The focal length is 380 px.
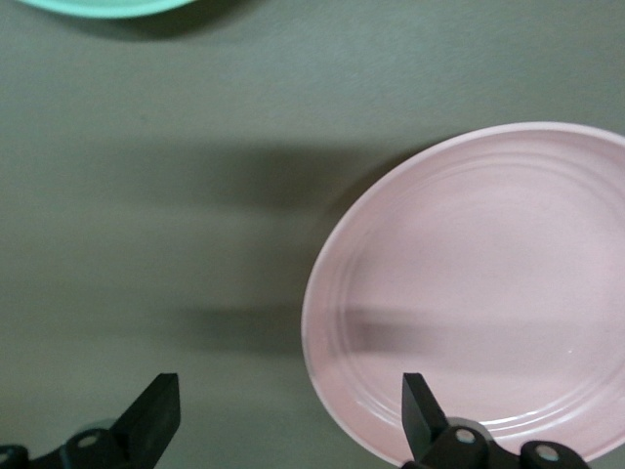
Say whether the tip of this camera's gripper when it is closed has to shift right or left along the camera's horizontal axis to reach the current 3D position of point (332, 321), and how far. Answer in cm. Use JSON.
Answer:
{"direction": "right", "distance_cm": 1.9}

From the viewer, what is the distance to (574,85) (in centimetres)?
17.2

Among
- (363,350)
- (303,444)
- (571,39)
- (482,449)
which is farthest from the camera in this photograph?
(303,444)

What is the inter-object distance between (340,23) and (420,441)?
0.169 m

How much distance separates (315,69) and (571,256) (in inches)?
6.28

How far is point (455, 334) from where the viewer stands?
0.213 meters

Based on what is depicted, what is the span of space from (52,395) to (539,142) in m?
0.315

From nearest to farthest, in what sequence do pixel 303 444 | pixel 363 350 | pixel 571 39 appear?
1. pixel 571 39
2. pixel 363 350
3. pixel 303 444

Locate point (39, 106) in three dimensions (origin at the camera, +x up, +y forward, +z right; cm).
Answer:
(6.5, 18.3, -13.5)

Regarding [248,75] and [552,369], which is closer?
[248,75]

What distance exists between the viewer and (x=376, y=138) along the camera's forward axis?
18.4cm

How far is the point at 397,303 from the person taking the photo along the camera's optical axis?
0.681 ft

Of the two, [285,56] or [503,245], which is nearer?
[285,56]

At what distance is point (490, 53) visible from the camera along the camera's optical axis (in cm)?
16.9

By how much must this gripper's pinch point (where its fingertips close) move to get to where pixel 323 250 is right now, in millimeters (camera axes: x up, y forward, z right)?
(57, 12, 14)

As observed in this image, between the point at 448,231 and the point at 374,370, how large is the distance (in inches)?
3.54

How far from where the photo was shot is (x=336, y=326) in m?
0.201

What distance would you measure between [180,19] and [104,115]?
0.059m

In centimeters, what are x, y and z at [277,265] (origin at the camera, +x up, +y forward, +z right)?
(-1.4, 20.7, -2.1)

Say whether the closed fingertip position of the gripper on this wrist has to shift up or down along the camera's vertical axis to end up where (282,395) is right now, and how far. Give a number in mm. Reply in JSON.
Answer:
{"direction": "down", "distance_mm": 35}

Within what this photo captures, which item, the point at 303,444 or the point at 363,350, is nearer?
the point at 363,350

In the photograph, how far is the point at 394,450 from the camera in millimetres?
218

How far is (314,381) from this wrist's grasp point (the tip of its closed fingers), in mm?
37

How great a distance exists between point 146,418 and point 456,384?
0.175m

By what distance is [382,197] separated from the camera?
0.173m

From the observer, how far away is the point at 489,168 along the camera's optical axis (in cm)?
17.6

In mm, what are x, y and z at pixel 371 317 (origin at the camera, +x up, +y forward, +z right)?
(-43, 210, 31)
